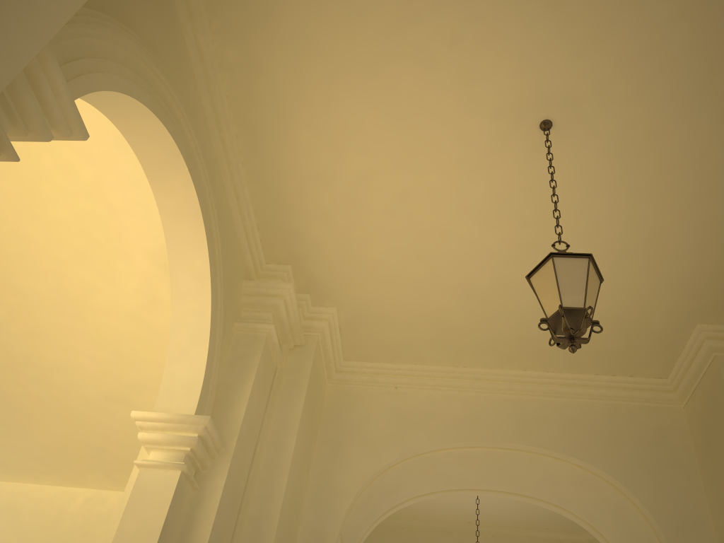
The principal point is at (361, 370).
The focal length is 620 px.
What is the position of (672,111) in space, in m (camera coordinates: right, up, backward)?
(2.54, 2.12, -5.07)

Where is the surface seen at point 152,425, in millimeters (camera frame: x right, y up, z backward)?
(-1754, -466, -5179)

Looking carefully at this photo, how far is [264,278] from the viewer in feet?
22.8

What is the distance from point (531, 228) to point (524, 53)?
5.68ft

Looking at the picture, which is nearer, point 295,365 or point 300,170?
point 300,170

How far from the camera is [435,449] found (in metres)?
7.57

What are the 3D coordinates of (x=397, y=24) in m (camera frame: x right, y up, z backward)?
(0.28, 2.68, -4.79)

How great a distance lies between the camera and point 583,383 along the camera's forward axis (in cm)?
777

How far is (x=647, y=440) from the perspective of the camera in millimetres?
7380

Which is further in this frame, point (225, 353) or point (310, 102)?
point (225, 353)

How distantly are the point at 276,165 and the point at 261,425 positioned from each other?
257cm

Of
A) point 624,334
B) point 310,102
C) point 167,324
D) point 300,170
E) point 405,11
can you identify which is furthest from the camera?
point 167,324

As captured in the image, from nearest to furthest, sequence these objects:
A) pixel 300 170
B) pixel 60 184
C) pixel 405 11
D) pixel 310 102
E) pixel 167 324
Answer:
pixel 405 11 < pixel 310 102 < pixel 300 170 < pixel 60 184 < pixel 167 324

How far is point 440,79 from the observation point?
5090 mm

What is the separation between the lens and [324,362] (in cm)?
780

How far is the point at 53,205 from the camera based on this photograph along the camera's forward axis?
6767mm

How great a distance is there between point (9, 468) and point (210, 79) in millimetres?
10020

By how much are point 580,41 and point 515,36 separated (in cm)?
49

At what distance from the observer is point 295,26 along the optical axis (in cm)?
490

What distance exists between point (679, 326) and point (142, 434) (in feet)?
18.9

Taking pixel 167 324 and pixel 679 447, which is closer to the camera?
pixel 679 447

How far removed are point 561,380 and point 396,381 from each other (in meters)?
2.08

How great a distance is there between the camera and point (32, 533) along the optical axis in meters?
12.0
